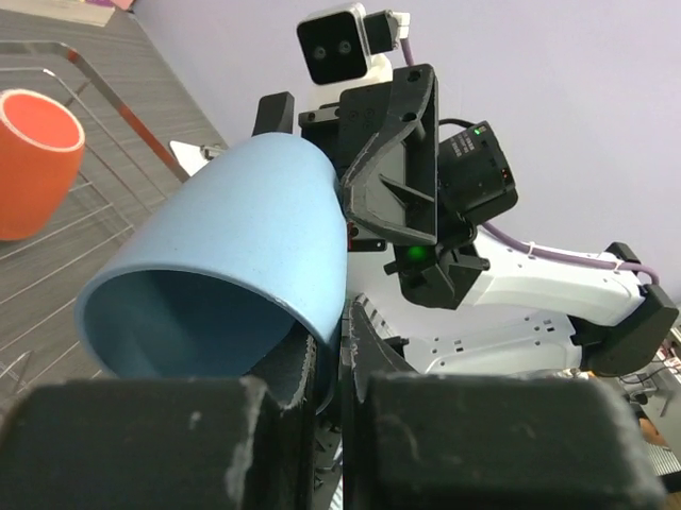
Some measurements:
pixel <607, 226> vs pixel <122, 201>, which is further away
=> pixel <607, 226>
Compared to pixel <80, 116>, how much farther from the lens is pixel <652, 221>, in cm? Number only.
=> 16.0
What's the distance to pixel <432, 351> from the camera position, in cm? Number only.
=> 50.6
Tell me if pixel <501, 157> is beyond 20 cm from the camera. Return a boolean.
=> true
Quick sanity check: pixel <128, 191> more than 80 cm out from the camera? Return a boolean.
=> false
